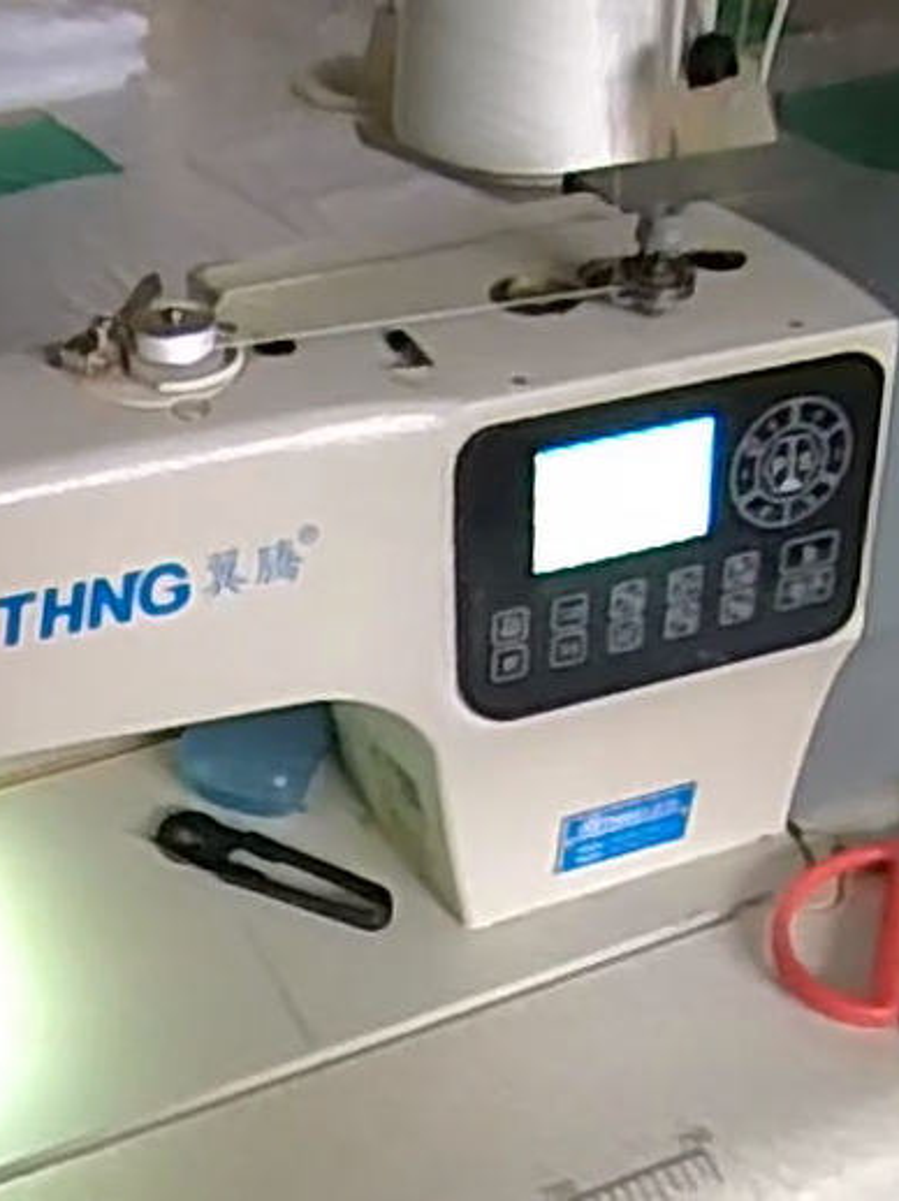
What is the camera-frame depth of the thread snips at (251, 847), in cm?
61.4
